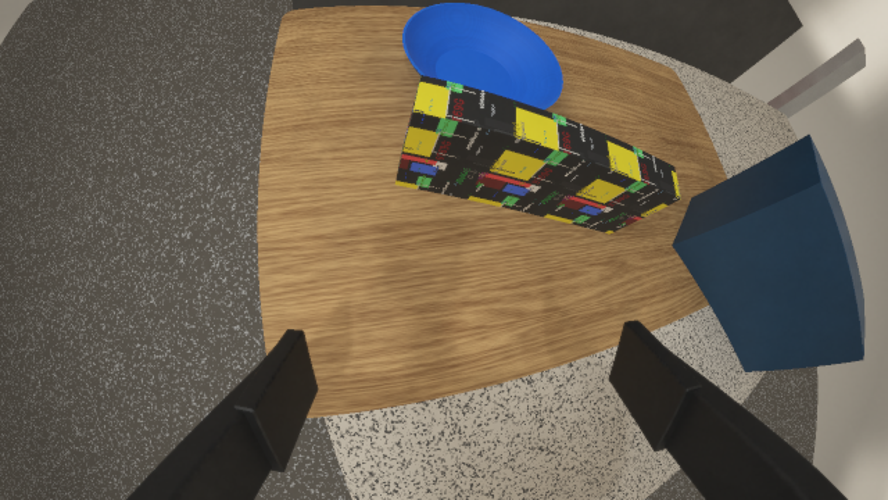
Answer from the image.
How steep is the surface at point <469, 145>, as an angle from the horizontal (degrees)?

90 degrees

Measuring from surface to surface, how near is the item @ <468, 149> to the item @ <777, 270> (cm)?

9.6cm

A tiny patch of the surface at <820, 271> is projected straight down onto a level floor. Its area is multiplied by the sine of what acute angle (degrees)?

0 degrees

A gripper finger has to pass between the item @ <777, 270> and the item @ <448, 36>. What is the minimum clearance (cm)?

19.4cm

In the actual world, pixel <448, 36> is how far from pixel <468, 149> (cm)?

17.2cm

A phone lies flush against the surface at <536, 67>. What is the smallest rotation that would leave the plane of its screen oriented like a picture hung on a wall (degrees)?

45 degrees

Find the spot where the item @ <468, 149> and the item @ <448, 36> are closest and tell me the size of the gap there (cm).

2.7cm

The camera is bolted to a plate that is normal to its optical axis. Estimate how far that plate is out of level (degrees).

21 degrees

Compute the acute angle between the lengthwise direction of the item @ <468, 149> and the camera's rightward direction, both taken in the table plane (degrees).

6 degrees

